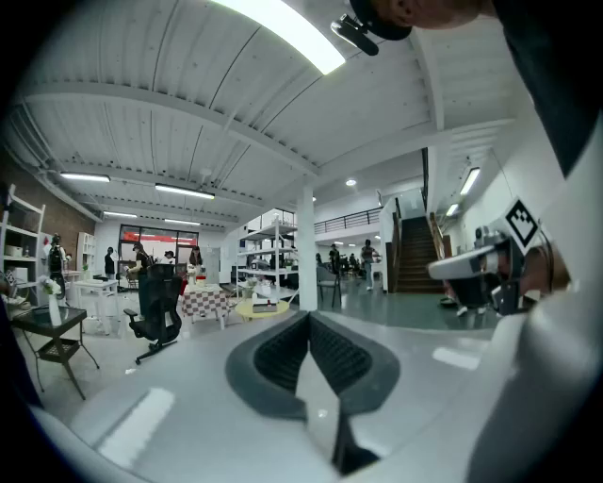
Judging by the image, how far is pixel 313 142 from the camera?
6.203ft

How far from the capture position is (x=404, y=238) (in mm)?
5036

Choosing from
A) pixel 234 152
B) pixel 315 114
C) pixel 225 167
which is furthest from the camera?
pixel 225 167

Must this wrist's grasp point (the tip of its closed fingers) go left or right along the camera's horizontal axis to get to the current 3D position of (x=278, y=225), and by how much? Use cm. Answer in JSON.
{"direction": "left", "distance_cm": 49.5}

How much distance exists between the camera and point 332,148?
201.6 cm

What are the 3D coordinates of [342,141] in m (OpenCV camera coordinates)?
(0.543, -1.509, 1.867)

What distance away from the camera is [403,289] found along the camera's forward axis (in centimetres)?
310.3

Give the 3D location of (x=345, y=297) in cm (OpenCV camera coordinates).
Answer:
(93.5, 136.8, 324.1)

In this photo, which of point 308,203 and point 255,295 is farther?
point 308,203

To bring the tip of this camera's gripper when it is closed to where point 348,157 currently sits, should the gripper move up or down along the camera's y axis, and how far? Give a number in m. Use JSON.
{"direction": "up", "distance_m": 1.442}

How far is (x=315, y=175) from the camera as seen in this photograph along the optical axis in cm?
242.9

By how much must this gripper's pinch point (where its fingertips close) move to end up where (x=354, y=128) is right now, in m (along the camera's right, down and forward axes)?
(0.653, -1.603, 1.489)

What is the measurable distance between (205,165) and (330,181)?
2.324 m

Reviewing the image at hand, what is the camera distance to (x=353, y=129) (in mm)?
1617

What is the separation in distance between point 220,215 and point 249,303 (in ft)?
14.097

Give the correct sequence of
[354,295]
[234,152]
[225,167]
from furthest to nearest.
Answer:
1. [354,295]
2. [225,167]
3. [234,152]

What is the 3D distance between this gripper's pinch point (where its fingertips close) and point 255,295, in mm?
1722

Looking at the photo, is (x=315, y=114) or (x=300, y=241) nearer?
(x=315, y=114)

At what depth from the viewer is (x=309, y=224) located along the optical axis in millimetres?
2656

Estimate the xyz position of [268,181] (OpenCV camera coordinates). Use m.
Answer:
(-0.844, -1.306, 2.912)

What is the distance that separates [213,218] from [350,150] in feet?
15.603

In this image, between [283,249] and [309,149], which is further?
[283,249]

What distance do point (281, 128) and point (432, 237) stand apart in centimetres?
570.7

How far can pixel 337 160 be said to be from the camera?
2219mm

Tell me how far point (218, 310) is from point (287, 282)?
73.54 inches

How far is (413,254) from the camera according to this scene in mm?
4025

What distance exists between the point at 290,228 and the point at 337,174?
1360 mm
